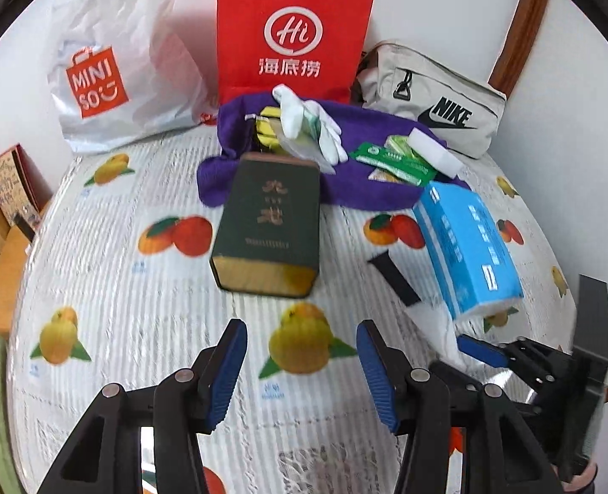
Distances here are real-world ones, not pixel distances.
<question>I'm wondering how far point 411,159 is from point 469,92.</question>
<answer>around 261 millimeters</answer>
<question>I'm wondering how far point 491,136 is from point 296,170.</question>
<answer>around 510 millimeters</answer>
<question>I'm wondering how far point 194,170 is from point 502,230.</question>
<answer>around 476 millimeters</answer>
<question>From where this photo was taken, how far away is point 411,159?</question>
<answer>around 340 millimeters</answer>
<question>Tell me the distance from the viewpoint to point 491,136.</question>
<answer>around 435 millimeters</answer>
<question>distance camera point 296,170</question>
<answer>around 231 millimeters</answer>
<question>I'd like the distance from the camera to point 500,112.</question>
<answer>around 403 millimeters</answer>
<question>Give the depth of point 469,92 relative to the camera.</question>
<answer>around 377 millimeters</answer>
